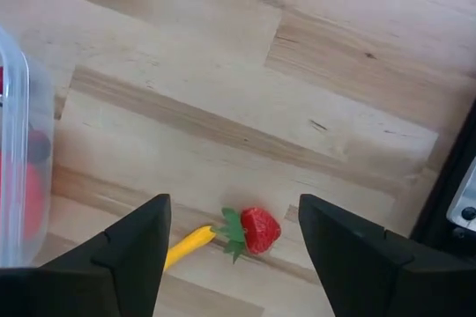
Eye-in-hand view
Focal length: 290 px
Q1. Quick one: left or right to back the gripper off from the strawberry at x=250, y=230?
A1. Left.

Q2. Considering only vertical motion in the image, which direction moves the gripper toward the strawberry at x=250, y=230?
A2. Down.

